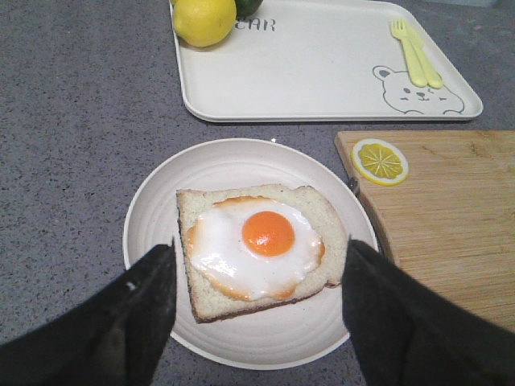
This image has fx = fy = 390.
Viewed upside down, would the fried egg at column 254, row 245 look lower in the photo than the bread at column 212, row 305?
yes

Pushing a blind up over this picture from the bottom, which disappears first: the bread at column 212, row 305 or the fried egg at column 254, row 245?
the bread

